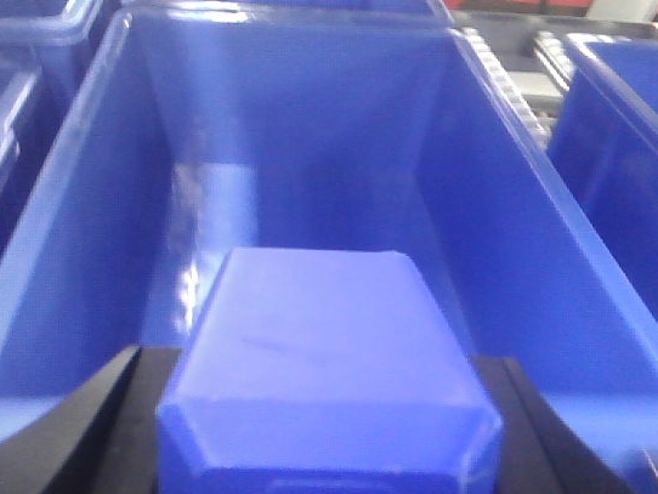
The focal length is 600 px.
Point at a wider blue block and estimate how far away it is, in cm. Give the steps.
Location: (332, 424)
Edges: (159, 415), (497, 415)
Size in pixels = 497 − 159 = 338 px
Physical size ≈ 4.1 cm
Depth = focal length × physical size ÷ size in pixels = 600 × 4.1 ÷ 338 = 7.3 cm
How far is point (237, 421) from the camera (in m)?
0.07
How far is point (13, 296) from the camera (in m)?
0.31
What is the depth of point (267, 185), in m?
0.68
